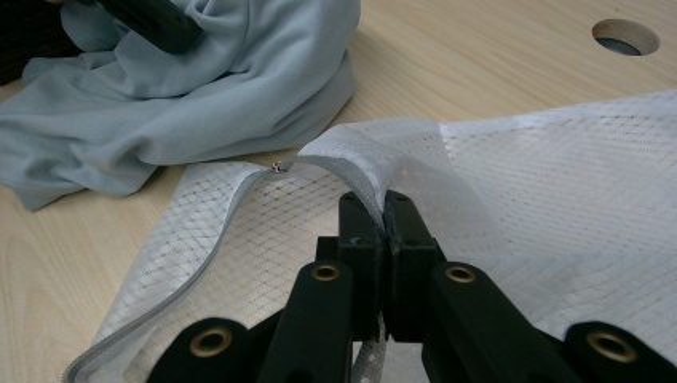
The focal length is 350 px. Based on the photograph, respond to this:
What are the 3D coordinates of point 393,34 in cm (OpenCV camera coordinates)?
(4.8, -13.5, 29.8)

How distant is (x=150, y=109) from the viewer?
21.7cm

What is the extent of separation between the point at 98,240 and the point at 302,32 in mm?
177

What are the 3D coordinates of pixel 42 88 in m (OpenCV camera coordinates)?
(-0.195, -0.068, 0.228)

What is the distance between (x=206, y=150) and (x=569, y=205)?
0.219m

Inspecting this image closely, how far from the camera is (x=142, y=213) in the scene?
0.219m

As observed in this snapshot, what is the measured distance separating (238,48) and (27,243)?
17.7 centimetres

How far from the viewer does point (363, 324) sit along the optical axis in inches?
2.97

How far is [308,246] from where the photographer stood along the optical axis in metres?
0.192

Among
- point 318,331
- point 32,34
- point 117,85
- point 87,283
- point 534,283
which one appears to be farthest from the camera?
point 32,34

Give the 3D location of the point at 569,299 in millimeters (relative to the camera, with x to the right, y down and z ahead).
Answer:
(114, 53, 170)

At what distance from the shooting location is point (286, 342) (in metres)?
0.052

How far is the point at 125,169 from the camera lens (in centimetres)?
21.0

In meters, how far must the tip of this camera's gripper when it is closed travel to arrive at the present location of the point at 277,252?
0.094

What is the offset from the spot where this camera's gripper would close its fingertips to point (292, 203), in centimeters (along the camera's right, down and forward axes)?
(-3.4, 0.0, 8.6)

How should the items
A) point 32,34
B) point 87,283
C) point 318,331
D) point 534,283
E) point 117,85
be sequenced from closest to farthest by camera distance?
point 318,331, point 534,283, point 87,283, point 117,85, point 32,34

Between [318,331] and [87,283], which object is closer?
[318,331]

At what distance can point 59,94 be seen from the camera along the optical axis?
0.229 metres

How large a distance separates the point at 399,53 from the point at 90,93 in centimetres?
23.0

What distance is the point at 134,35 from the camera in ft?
0.739

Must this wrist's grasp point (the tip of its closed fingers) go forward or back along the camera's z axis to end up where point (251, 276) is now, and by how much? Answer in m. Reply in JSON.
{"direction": "forward", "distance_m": 0.074}

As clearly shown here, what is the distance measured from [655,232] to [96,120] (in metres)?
0.330

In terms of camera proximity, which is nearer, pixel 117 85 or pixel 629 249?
pixel 629 249

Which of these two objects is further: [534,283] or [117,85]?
[117,85]

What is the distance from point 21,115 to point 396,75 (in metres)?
0.250

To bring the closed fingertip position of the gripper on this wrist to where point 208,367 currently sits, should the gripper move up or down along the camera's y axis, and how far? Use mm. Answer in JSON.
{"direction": "down", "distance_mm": 19}

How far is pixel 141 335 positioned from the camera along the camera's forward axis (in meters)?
0.172
